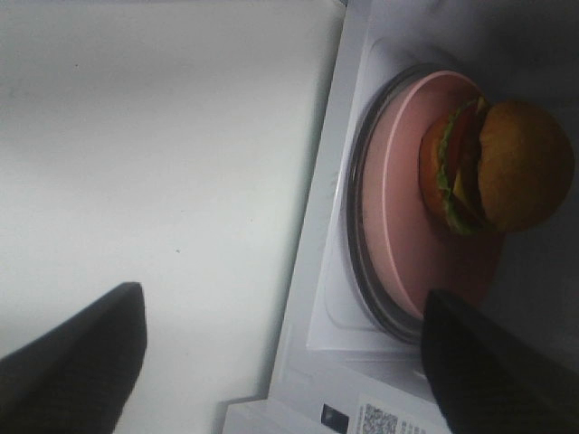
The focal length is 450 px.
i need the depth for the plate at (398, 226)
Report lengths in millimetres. 372
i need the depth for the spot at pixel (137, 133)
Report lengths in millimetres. 280
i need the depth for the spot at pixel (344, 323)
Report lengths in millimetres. 344
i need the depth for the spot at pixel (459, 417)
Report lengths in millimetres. 101
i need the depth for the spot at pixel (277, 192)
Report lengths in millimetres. 353
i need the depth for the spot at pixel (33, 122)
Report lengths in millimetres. 243
